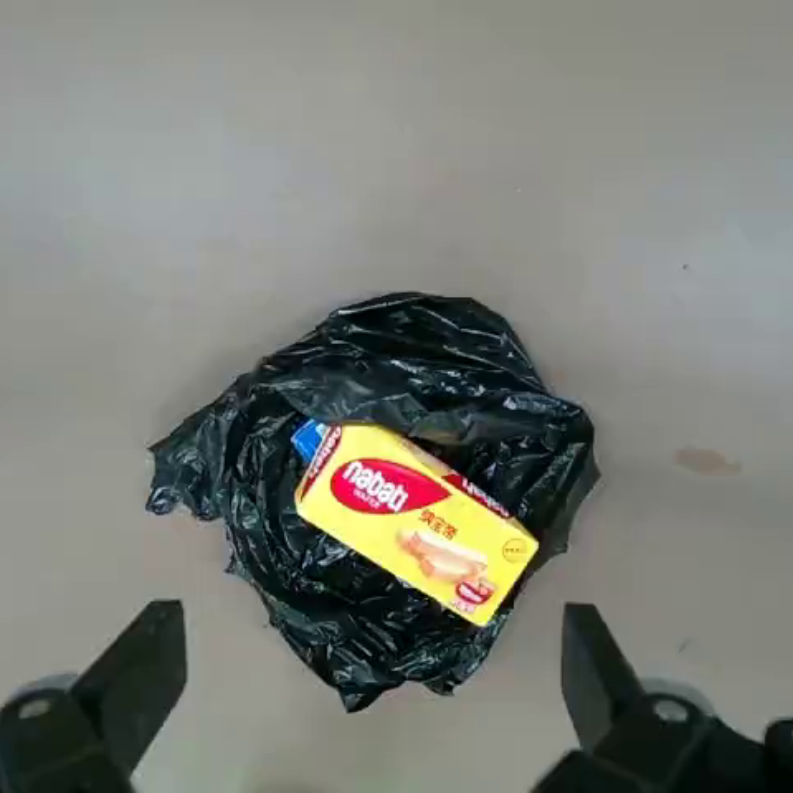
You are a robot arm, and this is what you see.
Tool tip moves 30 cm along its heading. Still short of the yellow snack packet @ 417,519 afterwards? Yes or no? Yes
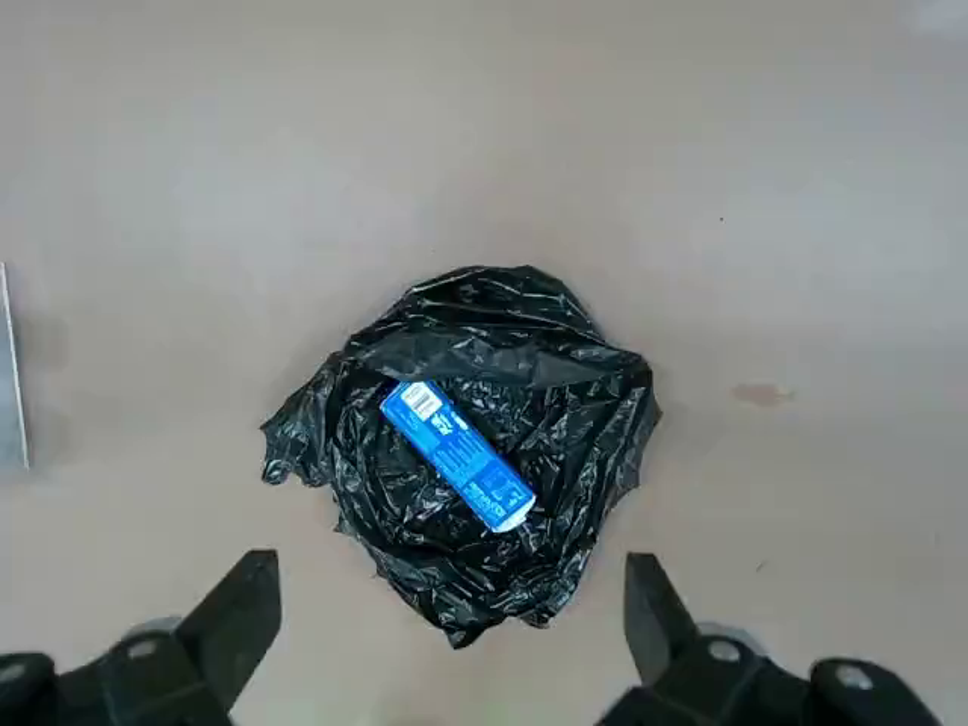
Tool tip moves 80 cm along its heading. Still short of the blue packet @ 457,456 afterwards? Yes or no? No
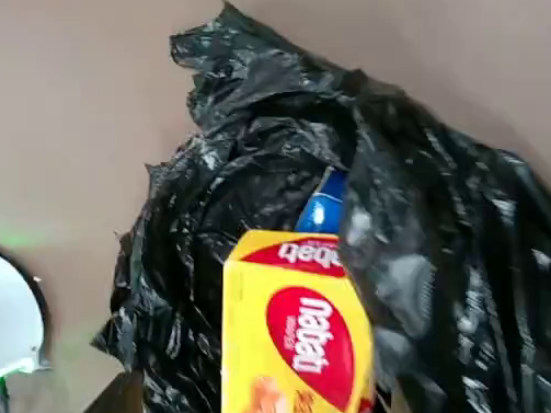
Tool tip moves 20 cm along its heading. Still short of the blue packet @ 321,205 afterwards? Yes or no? No
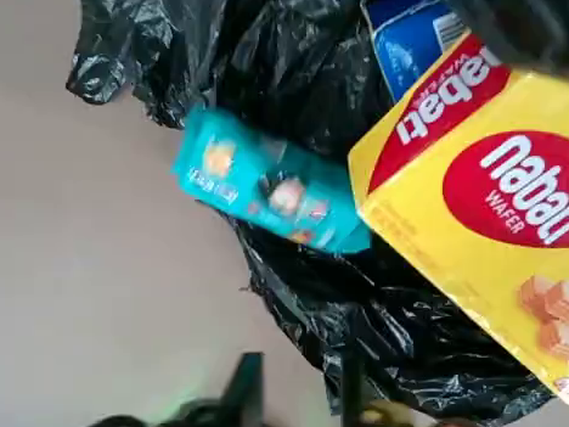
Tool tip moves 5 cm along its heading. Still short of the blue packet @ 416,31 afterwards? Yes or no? No
